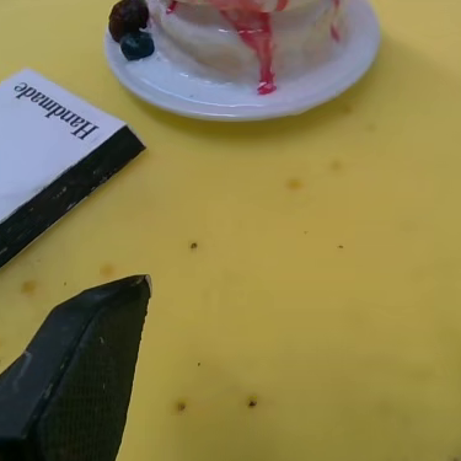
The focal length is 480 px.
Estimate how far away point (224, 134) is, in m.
0.184
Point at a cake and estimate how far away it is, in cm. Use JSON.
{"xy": [242, 11], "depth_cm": 16.5}
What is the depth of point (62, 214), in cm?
16.6
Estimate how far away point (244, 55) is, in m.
0.175
